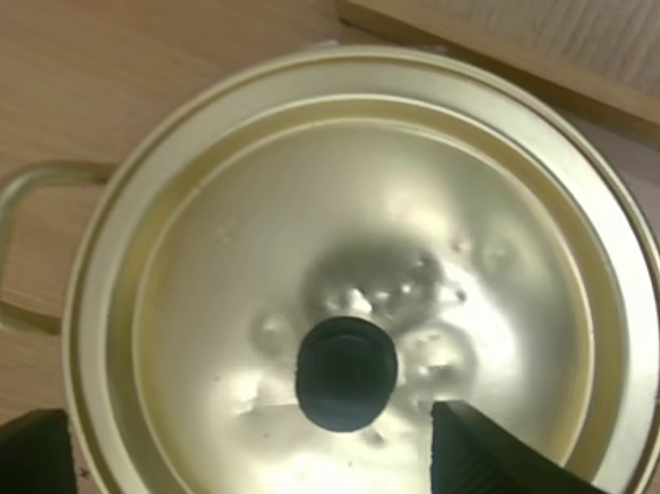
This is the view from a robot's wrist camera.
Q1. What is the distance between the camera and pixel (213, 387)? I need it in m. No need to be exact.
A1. 0.18m

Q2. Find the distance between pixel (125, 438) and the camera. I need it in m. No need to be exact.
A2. 0.18m

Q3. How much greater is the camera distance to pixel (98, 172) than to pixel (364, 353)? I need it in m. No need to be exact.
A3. 0.03m

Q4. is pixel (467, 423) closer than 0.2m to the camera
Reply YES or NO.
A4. YES

